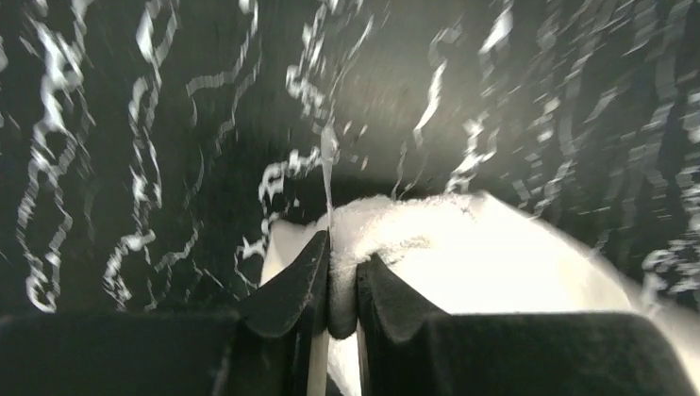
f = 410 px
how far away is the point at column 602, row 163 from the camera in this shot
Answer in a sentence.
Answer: I'd estimate 314 millimetres.
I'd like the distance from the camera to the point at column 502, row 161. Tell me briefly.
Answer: Roughly 305 millimetres.
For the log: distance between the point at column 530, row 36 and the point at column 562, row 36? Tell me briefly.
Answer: Roughly 25 millimetres in a straight line.
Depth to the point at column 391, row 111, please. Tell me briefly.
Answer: Maybe 289 millimetres.
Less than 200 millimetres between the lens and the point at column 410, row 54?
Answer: No.
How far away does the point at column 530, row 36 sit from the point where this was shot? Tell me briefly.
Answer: 290 millimetres or so.
